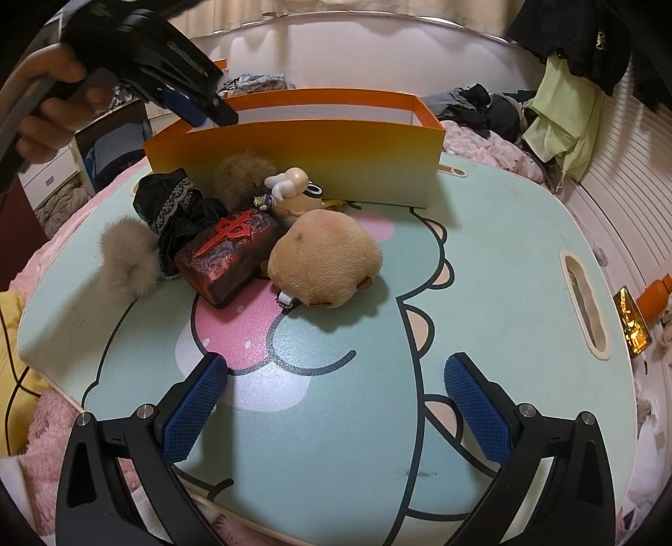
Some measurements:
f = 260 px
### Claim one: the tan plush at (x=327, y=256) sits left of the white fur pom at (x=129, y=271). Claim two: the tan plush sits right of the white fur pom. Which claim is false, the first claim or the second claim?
The first claim

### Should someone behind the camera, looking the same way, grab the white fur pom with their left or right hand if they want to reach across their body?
Right

